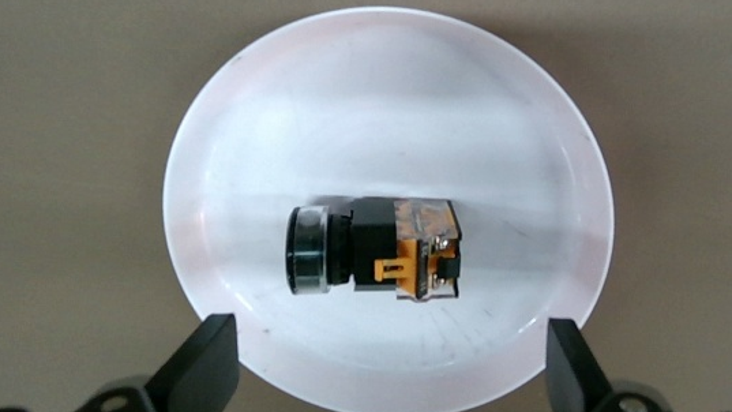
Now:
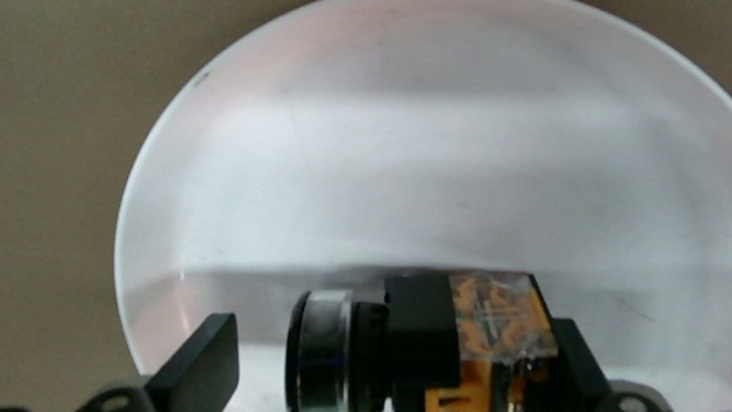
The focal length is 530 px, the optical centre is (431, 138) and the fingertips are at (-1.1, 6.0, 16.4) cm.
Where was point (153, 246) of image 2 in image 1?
[188, 176]
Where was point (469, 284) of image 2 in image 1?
[407, 205]
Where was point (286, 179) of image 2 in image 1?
[282, 135]
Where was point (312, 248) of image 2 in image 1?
[298, 184]
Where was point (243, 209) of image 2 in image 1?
[251, 154]
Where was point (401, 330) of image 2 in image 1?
[360, 225]
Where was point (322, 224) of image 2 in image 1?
[305, 167]
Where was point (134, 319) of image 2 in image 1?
[172, 227]
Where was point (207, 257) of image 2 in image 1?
[223, 188]
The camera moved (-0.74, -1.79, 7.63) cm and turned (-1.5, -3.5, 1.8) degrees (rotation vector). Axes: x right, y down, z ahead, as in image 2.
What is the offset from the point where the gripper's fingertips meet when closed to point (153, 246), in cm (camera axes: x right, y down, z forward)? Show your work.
Match in image 1: (188, 176)
Lens distortion: small
Corrected for the turn = (188, 176) rotated by (1.5, 3.5, -1.8) degrees = (228, 168)
Parallax in y = 168 - 246 = -78 px
Pixels from centre = 168 - 138 = 30 px
Depth = (focal length * move down - pixels from centre * move ahead) / parallax = (530 * (-1.79) - 30 * 7.63) / (-78) = (-948.7 - 228.9) / (-78) = -1177.6 / (-78) = 15.1 cm
Right of the camera = (x - centre x) * depth / focal length = (153 - 431) * 15.1 / 530 = -7.9 cm
Down from the camera = (y - centre y) * depth / focal length = (246 - 138) * 15.1 / 530 = 3.1 cm
Offset = (right, down, depth) - fingertips = (-7.9, 3.1, 15.1) - (-1.1, 6.0, 16.4) = (-6.8, -2.9, -1.3) cm
Between the fingers? no
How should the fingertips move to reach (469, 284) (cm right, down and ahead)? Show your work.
Match in image 1: (407, 205)
Lens distortion: small
Corrected for the turn = (407, 205) rotated by (1.5, 3.5, -1.8) degrees = (441, 191)
Parallax in y = 191 - 284 = -93 px
Pixels from centre = 191 - 138 = 53 px
Depth = (focal length * move down - pixels from centre * move ahead) / parallax = (530 * (-1.79) - 53 * 7.63) / (-93) = (-948.7 - 404.39) / (-93) = -1353.09 / (-93) = 14.5 cm
Right of the camera = (x - centre x) * depth / focal length = (469 - 431) * 14.5 / 530 = 1.0 cm
Down from the camera = (y - centre y) * depth / focal length = (284 - 138) * 14.5 / 530 = 4.0 cm
Offset = (right, down, depth) - fingertips = (1.0, 4.0, 14.5) - (-1.1, 6.0, 16.4) = (2.1, -2.0, -1.9) cm
Between the fingers? no
